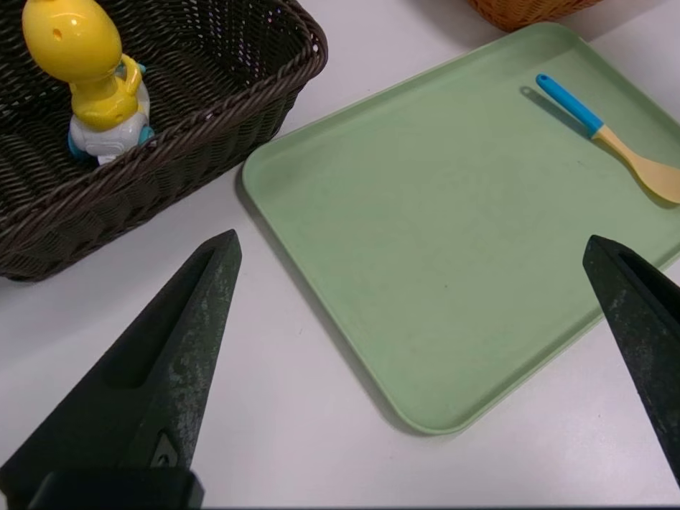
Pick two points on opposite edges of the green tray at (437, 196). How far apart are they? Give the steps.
True size ≈ 27.2 cm
Opposite edges: (398, 85), (590, 325)
Size in pixels = √((590 − 398)² + (325 − 85)²) = 307 px
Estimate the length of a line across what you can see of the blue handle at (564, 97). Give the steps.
True size ≈ 7.6 cm
Opposite edges: (541, 74), (598, 130)
Size in pixels = √((598 − 541)² + (130 − 74)²) = 80 px
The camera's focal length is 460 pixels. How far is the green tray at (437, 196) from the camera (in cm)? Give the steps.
Distance = focal length × true size / size in pixels = 460 × 27.2 / 307 = 40.8 cm
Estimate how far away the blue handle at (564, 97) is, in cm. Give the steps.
Distance = focal length × true size / size in pixels = 460 × 7.6 / 80 = 43.7 cm
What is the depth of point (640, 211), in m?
0.402
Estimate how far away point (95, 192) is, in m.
0.259
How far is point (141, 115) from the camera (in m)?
0.348
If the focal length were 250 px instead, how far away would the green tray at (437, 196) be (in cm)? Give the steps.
Distance = focal length × true size / size in pixels = 250 × 27.2 / 307 = 22.1 cm
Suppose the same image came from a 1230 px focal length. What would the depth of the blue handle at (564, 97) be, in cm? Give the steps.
Distance = focal length × true size / size in pixels = 1230 × 7.6 / 80 = 116.8 cm
